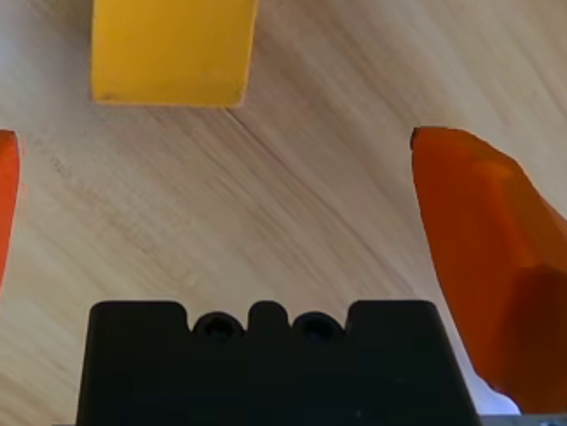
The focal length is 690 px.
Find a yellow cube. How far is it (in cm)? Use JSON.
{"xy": [175, 11], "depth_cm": 15.9}
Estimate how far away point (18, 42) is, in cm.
19.7
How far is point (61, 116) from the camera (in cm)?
20.8
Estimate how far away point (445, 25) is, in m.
0.215
